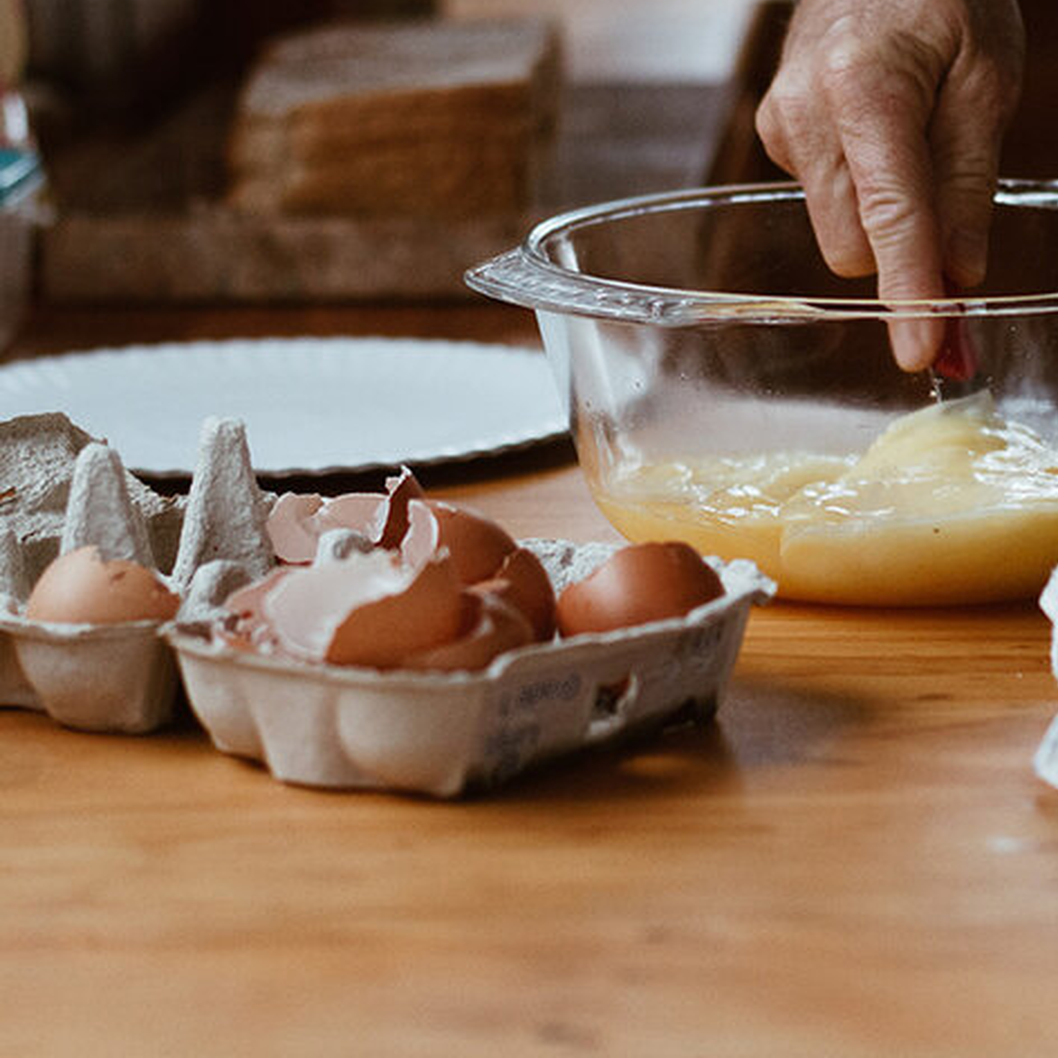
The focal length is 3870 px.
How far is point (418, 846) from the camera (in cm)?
105.1
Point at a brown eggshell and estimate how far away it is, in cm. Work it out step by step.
Position in the image: (366, 610)
Edges: (265, 613), (471, 608)
Apparent span = sqrt((471 - 265)**2 + (613 - 608)**2) = 206 px
Physical span ~ 5.6 cm
Depth = focal length * physical span / apparent span = 3870 * 5.6 / 206 = 105.2 cm
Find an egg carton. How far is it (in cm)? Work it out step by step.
Position in the image: (469, 702)
Edges: (209, 734), (734, 657)
Apparent span = sqrt((734 - 209)**2 + (734 - 657)**2) = 531 px
Physical span ~ 14.8 cm
Depth = focal length * physical span / apparent span = 3870 * 14.8 / 531 = 107.9 cm
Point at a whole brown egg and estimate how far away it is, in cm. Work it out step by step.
Position in the image: (637, 588)
Edges: (559, 613), (709, 568)
Apparent span = sqrt((709 - 559)**2 + (613 - 568)**2) = 157 px
Physical span ~ 4.5 cm
Depth = focal length * physical span / apparent span = 3870 * 4.5 / 157 = 110.9 cm
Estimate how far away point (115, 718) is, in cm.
113.1
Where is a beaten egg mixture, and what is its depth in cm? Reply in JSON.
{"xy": [899, 509], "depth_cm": 127.4}
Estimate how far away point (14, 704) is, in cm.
115.7
